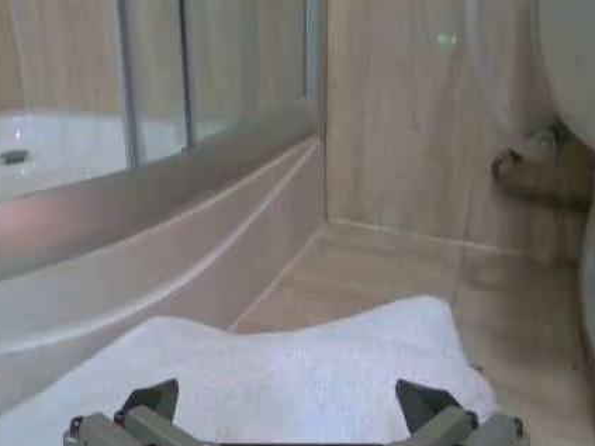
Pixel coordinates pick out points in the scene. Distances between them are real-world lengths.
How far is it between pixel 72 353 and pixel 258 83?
1.376 ft

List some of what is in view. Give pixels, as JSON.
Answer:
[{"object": "towel", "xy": [274, 383]}]

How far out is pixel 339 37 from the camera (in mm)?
839

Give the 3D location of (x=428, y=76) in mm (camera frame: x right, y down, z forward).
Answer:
(220, -186, 799)

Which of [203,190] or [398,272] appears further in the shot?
[398,272]

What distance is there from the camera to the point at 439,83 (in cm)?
79.5

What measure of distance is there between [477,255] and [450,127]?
0.568 feet

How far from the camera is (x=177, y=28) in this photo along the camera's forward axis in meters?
0.546

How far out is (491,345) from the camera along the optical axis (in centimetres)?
62.6

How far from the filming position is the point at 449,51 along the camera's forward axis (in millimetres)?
779

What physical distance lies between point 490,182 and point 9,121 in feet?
3.776

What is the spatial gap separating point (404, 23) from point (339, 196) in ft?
0.848

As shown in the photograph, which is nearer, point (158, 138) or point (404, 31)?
point (158, 138)

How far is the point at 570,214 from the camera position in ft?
2.520

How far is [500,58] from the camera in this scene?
755 millimetres

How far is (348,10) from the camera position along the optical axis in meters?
0.824

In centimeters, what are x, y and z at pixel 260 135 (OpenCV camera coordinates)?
(-5.9, -10.3, 72.8)

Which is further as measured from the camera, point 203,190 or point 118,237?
point 203,190
